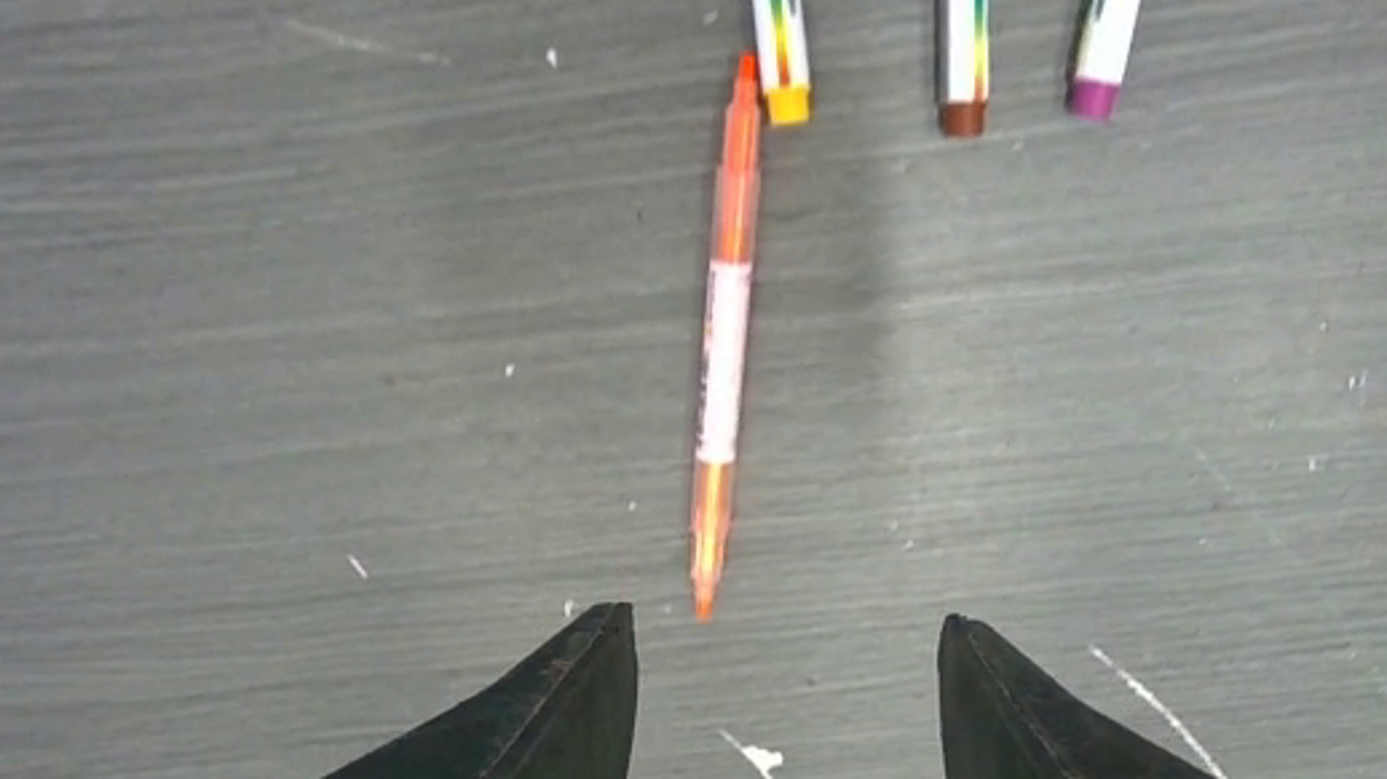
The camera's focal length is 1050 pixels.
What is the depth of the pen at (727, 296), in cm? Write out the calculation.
Physical size ≈ 13.8 cm
Opposite edges: (701, 619), (748, 54)
Size in pixels = √((748 − 701)² + (619 − 54)²) = 567 px
Depth = focal length × physical size / size in pixels = 1050 × 13.8 / 567 = 25.6 cm
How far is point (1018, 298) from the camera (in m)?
0.25
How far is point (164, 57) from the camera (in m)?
0.23
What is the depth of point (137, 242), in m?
0.25
